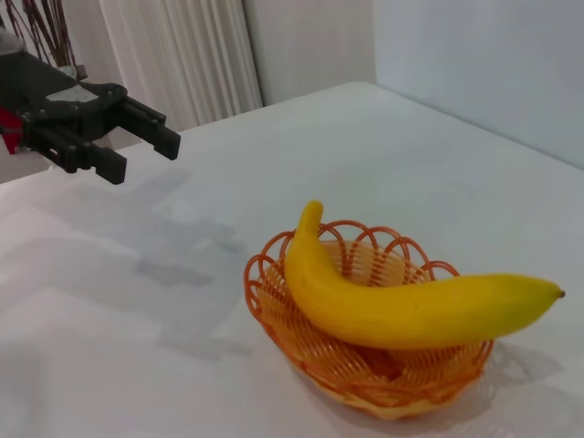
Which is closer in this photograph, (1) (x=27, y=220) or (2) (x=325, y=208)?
(2) (x=325, y=208)

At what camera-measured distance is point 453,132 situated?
62.1cm

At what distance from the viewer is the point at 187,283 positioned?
1.480ft

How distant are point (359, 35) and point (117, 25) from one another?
0.901 m

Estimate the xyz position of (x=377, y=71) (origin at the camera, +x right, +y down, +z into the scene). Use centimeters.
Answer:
(11.5, -21.6, 80.6)

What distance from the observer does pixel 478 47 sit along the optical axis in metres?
0.594

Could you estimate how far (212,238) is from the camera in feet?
1.658

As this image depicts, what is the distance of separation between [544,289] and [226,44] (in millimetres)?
1765

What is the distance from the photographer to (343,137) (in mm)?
662

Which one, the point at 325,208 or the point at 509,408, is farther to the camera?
the point at 325,208

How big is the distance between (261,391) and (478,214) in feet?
0.803

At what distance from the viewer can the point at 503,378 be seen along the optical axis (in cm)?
32.1

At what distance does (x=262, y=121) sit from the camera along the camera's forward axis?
0.750 metres

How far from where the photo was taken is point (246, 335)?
0.385 meters

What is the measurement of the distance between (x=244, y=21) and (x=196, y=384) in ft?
5.604

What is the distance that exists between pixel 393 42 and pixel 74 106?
0.509 m

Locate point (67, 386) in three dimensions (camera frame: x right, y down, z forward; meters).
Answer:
(-0.153, 0.110, 0.371)

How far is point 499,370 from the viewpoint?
326 mm

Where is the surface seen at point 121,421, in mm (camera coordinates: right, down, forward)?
(-106, 122, 337)

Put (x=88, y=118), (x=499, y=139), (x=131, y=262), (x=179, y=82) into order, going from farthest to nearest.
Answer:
(x=179, y=82), (x=499, y=139), (x=131, y=262), (x=88, y=118)

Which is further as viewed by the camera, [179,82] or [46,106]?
[179,82]

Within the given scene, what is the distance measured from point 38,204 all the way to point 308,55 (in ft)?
3.202

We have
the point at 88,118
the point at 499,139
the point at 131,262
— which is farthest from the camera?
the point at 499,139
